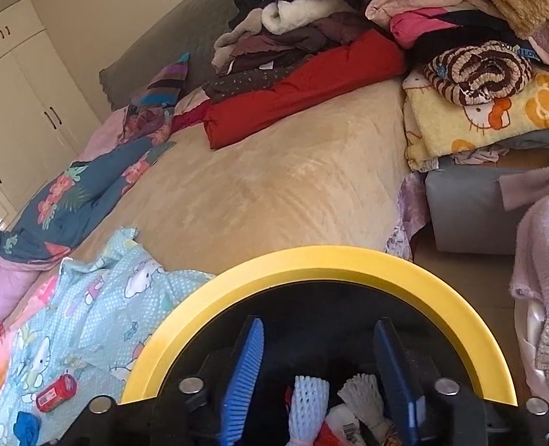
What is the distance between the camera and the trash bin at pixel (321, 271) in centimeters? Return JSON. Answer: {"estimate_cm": 23.5}
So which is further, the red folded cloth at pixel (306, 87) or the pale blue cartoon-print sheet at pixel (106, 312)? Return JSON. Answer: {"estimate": "red folded cloth"}
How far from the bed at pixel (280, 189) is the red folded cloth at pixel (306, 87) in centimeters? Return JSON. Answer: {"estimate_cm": 32.8}
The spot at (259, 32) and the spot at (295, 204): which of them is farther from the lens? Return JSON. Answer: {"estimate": "spot at (259, 32)"}
